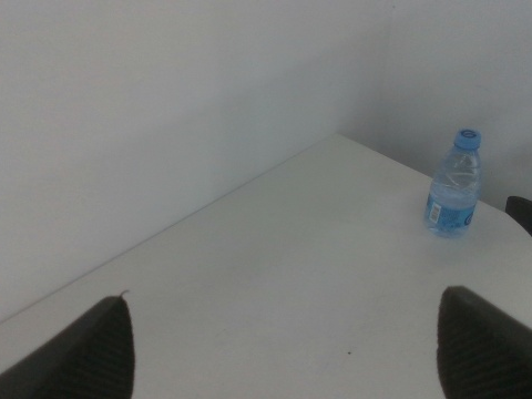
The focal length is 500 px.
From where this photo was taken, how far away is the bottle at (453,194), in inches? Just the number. 26.1
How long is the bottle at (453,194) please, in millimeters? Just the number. 147
